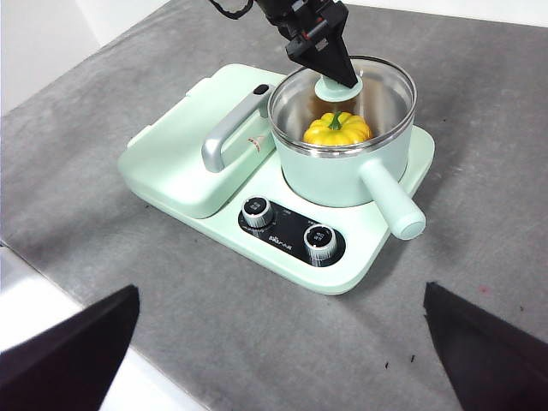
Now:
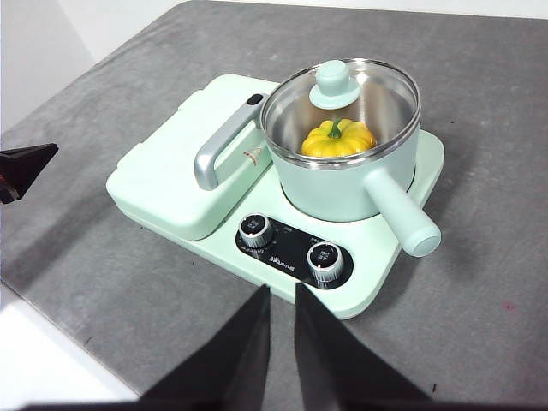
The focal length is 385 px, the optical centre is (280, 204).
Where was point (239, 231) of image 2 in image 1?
[241, 212]
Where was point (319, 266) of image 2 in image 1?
[315, 246]
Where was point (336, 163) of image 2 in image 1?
[336, 152]
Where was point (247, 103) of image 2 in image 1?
[254, 92]
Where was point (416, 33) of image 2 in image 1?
[416, 33]
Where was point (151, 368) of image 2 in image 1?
[156, 333]
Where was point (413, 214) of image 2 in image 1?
[402, 201]
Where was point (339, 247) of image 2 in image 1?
[333, 230]
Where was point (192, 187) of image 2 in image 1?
[199, 169]
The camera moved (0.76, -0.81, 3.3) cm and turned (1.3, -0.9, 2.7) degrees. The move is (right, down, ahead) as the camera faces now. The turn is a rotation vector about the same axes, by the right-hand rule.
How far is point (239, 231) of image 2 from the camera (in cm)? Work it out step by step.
In image 1: (241, 212)
Lens distortion: small
Without the rotation = (241, 212) rotated by (-1.3, 0.9, -2.7) degrees = (248, 222)
Shift in x = 248 − 239 = 9 px, too small to triangulate
Estimated depth ≈ 40.2 cm
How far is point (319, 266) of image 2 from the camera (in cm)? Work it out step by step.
In image 1: (315, 246)
Lens distortion: small
Without the rotation = (315, 246) rotated by (-1.3, 0.9, -2.7) degrees = (323, 253)
Shift in y = 253 − 266 = -13 px
Pixels from centre = 253 − 204 = 49 px
Depth = (focal length × move down − pixels from centre × move ahead) / shift = (385 × (-0.81) − 49 × 3.3) / (-13) = (-311.85 − 161.7) / (-13) = -473.55 / (-13) = 36.4 cm
